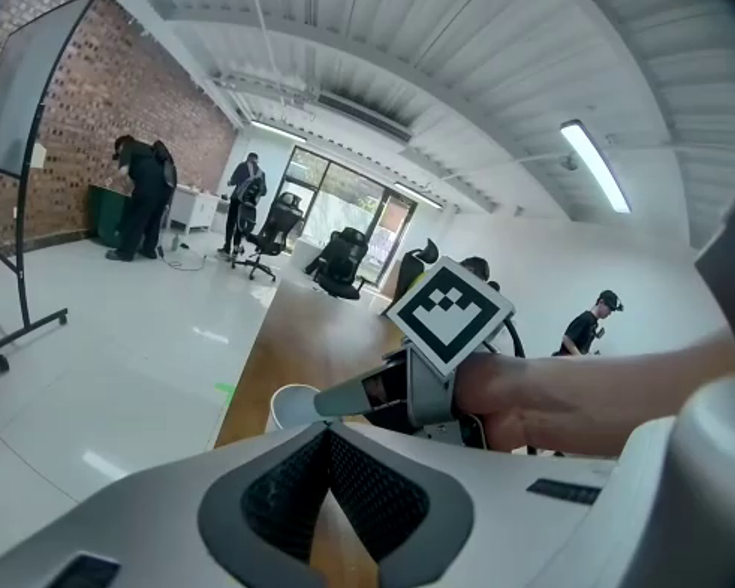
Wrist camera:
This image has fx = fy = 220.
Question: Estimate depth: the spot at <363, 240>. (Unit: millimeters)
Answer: Approximately 2824 millimeters.

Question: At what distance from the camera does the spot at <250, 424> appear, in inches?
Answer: Approximately 9.1 inches.

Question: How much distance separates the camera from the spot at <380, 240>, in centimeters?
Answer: Approximately 539.3 centimeters.

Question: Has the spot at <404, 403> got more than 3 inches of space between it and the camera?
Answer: Yep.

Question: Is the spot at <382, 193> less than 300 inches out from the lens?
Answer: Yep.

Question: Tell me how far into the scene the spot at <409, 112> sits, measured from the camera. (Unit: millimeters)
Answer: Approximately 2767 millimeters.

